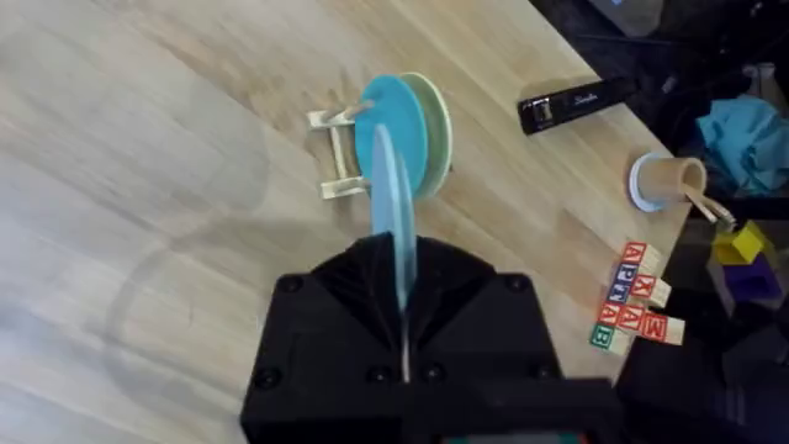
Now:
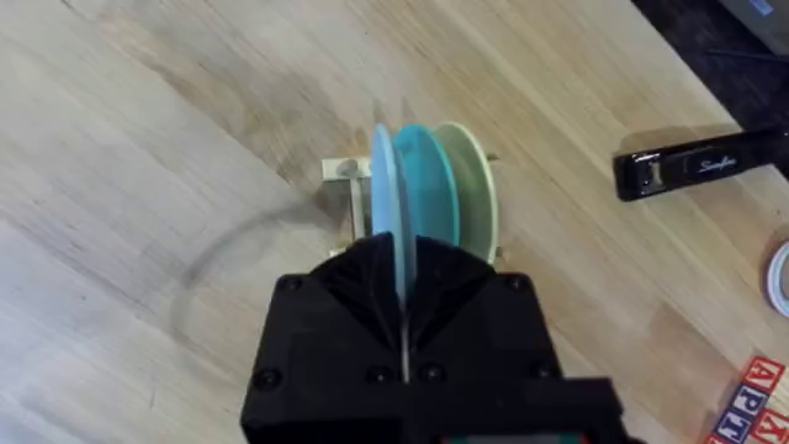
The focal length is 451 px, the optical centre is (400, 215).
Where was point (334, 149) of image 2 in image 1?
[313, 104]
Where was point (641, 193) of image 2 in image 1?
[538, 127]
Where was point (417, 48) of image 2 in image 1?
[367, 25]
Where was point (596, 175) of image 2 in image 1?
[505, 117]
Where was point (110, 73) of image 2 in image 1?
[128, 51]
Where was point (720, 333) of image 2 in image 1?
[603, 229]
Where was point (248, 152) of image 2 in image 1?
[247, 111]
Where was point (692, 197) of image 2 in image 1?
[573, 129]
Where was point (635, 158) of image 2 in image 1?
[531, 102]
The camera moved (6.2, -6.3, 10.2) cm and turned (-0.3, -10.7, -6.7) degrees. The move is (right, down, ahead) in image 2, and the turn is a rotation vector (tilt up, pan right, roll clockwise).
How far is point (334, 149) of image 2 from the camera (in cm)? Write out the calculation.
Match in image 1: (313, 104)
Lens distortion: small
Corrected for the turn = (313, 104) rotated by (0.3, 10.7, 6.7) degrees = (411, 99)
Shift in x = 411 − 334 = 77 px
Pixels from centre = 411 − 400 = 11 px
Depth = (focal length × move right − pixels from centre × move ahead) ÷ shift = (451 × 6.2 − 11 × 10.2) ÷ 77 = (2796.2 − 112.2) ÷ 77 = 2684 ÷ 77 = 34.9 cm
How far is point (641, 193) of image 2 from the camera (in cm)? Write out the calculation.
Match in image 1: (538, 127)
Lens distortion: small
Corrected for the turn = (538, 127) rotated by (0.3, 10.7, 6.7) degrees = (648, 140)
Shift in y = 140 − 193 = -53 px
Pixels from centre = 140 − 215 = -75 px
Depth = (focal length × move down − pixels from centre × move ahead) ÷ shift = (451 × (-6.3) − (-75) × 10.2) ÷ (-53) = (-2841.3 − (-765)) ÷ (-53) = -2076.3 ÷ (-53) = 39.2 cm
